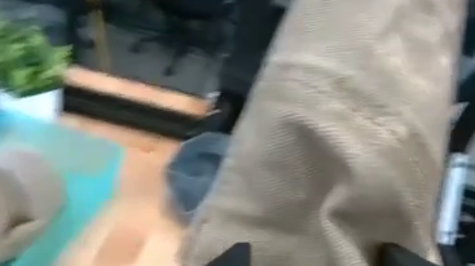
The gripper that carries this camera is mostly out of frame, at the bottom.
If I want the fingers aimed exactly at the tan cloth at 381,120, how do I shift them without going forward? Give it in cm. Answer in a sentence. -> Jog 2.1 centimetres to the right and 3.4 centimetres up.
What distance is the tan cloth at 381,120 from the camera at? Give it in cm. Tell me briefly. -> Roughly 11.6 centimetres from the viewpoint.
